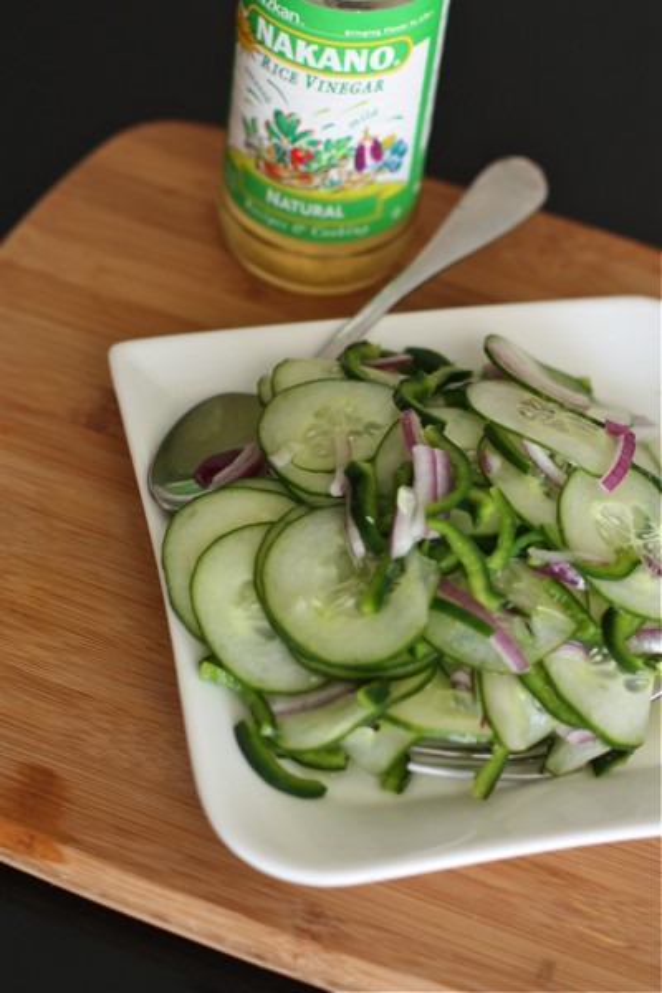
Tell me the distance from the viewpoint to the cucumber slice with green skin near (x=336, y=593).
Roughly 0.582 metres
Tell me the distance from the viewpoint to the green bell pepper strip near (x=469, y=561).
Roughly 0.579 metres
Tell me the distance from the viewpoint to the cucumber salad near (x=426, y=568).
Roughly 0.581 metres
